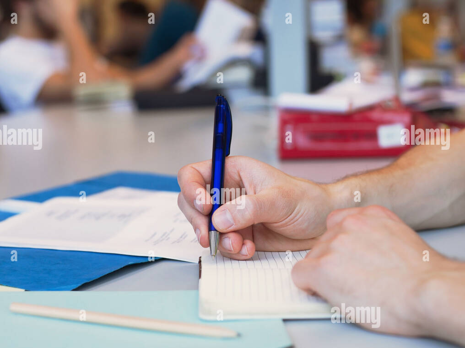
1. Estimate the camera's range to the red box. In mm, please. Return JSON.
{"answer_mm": 1179}
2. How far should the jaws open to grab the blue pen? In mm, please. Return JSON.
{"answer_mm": 9}
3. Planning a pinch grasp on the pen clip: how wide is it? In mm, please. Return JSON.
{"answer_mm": 5}
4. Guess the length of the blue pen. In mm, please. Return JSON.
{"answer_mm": 132}
